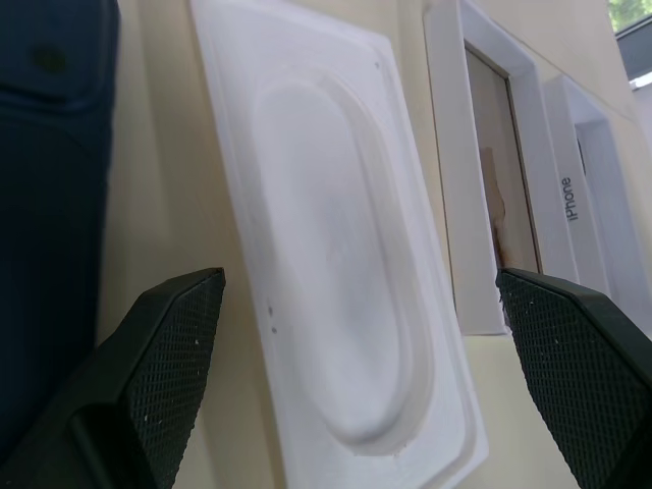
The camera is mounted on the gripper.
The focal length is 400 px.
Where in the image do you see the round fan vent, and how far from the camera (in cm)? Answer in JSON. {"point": null, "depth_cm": null}
